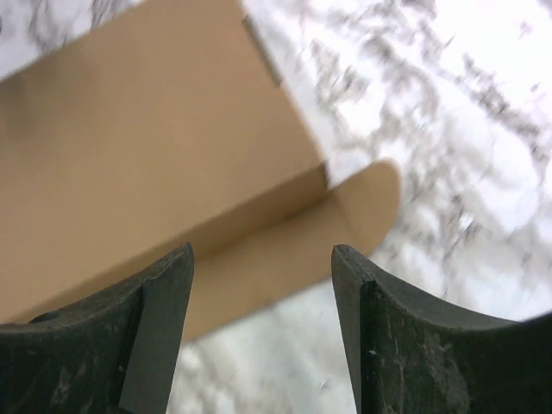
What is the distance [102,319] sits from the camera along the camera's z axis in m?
0.071

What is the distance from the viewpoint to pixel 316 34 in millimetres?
292

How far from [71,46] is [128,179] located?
125mm

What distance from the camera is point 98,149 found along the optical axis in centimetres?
23.1

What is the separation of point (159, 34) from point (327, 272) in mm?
210

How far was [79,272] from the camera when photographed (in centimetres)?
21.4

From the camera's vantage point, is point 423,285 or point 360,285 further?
point 423,285

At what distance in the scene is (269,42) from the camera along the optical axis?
299 mm

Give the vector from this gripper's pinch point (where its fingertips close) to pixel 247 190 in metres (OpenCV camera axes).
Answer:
(-0.011, -0.029, 0.056)

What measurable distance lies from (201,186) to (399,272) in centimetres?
14.9

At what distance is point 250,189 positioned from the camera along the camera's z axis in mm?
204

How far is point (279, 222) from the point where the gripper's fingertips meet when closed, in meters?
0.111

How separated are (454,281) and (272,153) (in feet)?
0.499

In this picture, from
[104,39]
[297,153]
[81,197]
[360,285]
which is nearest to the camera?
[360,285]

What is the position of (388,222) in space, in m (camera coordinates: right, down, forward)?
(0.081, 0.010, 0.248)

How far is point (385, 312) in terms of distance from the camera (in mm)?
81

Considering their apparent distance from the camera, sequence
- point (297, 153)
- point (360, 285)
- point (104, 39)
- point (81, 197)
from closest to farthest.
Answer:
point (360, 285)
point (297, 153)
point (81, 197)
point (104, 39)

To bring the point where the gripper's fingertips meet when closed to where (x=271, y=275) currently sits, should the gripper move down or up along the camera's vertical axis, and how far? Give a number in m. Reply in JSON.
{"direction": "down", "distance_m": 0.032}

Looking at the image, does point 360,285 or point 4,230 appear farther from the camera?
point 4,230

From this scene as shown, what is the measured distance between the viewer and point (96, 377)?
0.067 m

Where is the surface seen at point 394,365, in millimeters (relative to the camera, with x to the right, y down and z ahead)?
(26, 35, 75)

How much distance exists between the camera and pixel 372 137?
0.866 feet

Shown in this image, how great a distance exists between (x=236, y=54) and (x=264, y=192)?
0.099 m

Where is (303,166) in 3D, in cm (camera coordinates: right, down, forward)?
(1.5, -2.5, 20.1)

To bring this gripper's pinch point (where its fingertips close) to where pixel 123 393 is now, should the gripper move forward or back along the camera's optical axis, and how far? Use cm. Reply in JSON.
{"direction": "back", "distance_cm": 7.0}

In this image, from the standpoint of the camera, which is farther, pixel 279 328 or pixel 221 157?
pixel 279 328

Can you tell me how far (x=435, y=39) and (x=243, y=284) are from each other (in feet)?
0.814
